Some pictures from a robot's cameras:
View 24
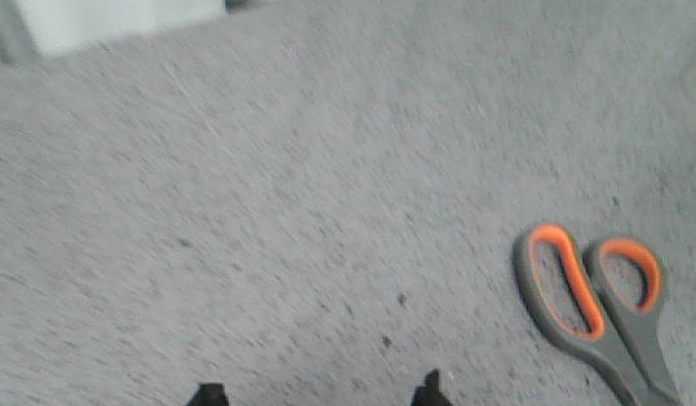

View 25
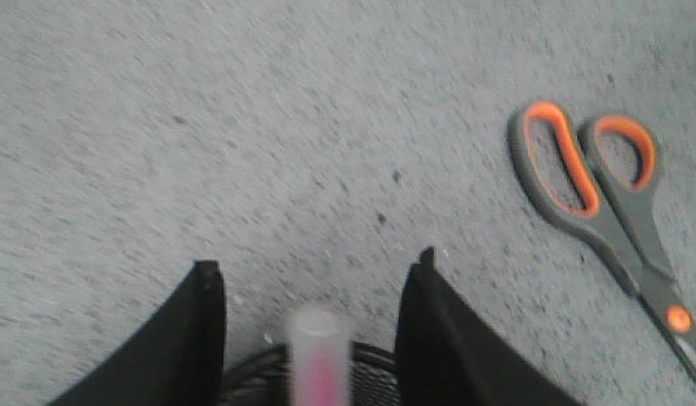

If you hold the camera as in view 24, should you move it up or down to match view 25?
down

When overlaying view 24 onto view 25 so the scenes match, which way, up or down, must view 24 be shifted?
up

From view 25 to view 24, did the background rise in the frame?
no

